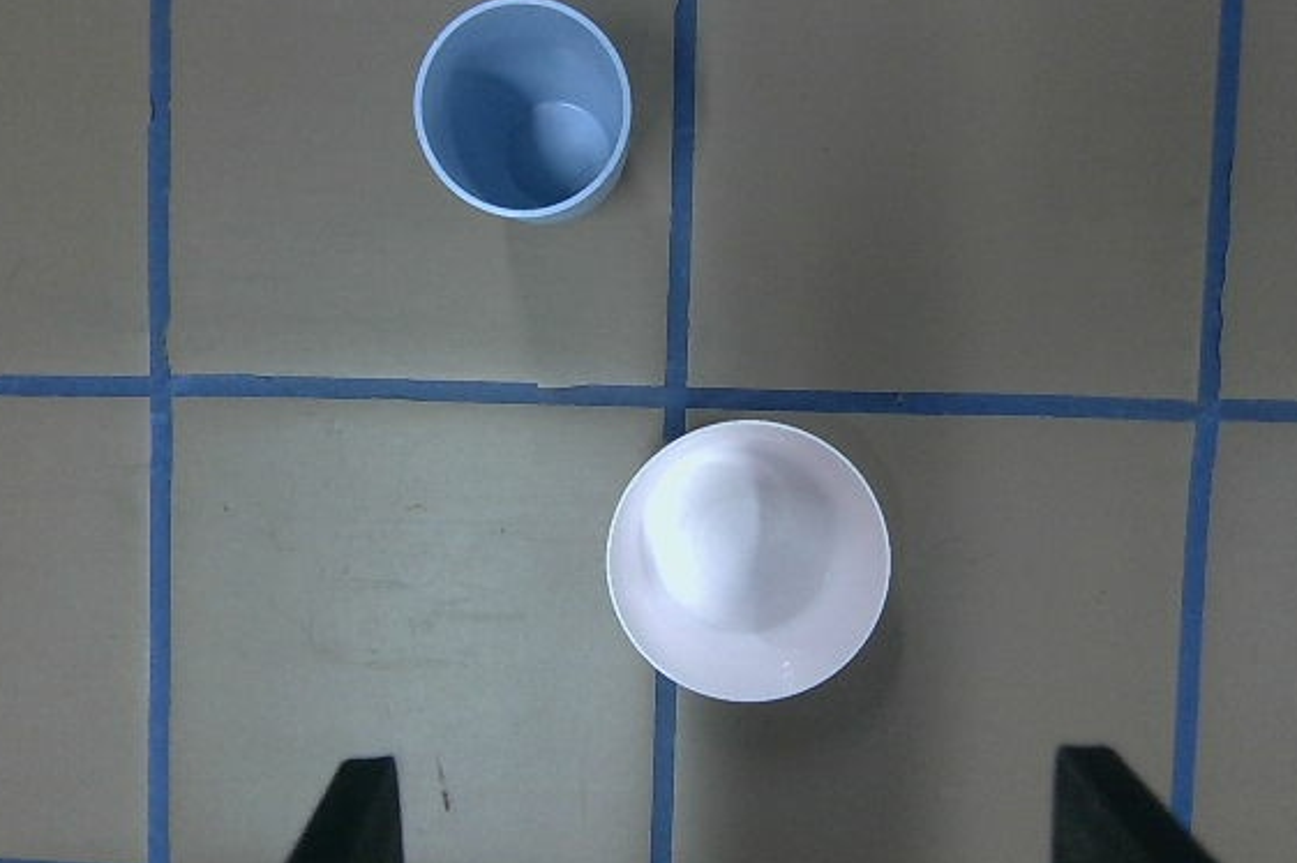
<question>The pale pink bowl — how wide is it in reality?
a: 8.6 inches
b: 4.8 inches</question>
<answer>b: 4.8 inches</answer>
